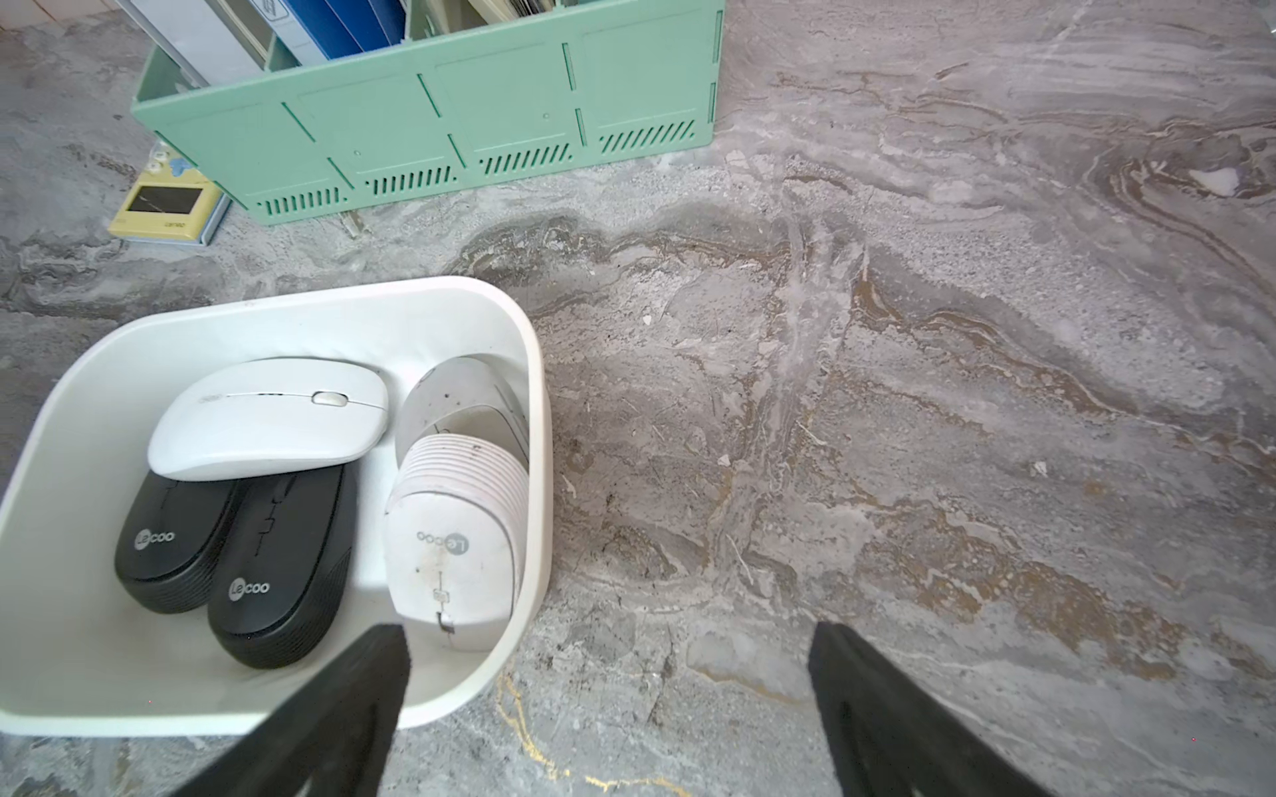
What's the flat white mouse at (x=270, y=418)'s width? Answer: Roughly 2.4 inches.
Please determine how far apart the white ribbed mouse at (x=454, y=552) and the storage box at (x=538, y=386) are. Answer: Estimated: 2.7 inches.
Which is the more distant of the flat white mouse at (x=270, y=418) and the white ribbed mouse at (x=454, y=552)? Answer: The more distant is the flat white mouse.
